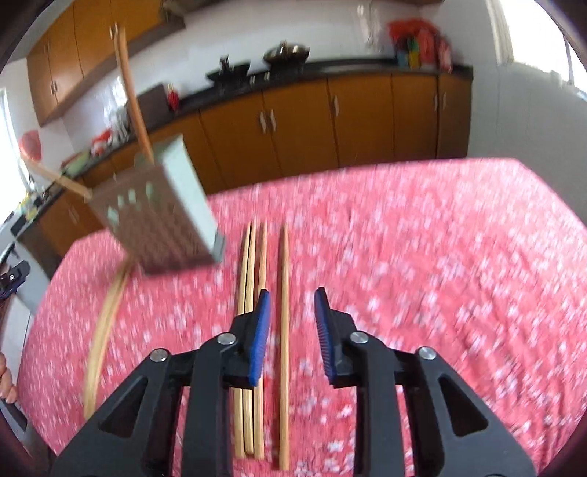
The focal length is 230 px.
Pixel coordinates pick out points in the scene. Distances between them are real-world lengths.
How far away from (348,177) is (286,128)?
1.005 metres

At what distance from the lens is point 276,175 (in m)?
1.383

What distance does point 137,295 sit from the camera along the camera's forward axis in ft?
0.783

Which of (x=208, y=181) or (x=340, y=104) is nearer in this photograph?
(x=340, y=104)

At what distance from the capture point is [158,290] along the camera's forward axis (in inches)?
9.40

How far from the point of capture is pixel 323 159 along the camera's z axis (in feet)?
4.395

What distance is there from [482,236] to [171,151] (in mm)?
346

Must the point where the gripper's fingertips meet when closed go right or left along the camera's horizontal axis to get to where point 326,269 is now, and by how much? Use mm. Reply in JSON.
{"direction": "right", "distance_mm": 31}

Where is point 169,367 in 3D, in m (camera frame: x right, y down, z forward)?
(-0.043, 0.045, 0.061)

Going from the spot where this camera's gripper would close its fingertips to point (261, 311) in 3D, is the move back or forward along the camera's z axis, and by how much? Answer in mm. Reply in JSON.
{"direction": "back", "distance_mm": 32}

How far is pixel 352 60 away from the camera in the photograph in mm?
1313

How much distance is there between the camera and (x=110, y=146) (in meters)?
1.274

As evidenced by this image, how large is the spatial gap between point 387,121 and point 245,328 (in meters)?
1.466

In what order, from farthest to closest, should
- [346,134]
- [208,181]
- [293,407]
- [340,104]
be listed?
[208,181]
[346,134]
[340,104]
[293,407]

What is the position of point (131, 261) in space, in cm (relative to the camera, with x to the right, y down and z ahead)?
(-25.8, 3.6, 29.5)

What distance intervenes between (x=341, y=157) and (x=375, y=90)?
19.35 inches

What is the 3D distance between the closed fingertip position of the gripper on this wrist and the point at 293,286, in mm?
83

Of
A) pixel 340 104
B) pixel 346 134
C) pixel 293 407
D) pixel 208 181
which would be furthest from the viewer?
pixel 208 181

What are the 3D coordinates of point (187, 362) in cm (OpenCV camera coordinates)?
(-3.9, 4.6, 6.8)

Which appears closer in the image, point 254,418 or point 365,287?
point 254,418

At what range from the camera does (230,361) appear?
0.069 metres

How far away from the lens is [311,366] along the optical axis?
15.2 centimetres

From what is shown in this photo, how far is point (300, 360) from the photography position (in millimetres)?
157

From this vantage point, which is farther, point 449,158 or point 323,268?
point 449,158

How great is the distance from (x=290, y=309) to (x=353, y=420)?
4.35 inches

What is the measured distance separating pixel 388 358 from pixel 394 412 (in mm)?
23

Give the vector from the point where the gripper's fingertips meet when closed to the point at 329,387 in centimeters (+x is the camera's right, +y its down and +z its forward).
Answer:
(2.5, 7.1, 0.7)
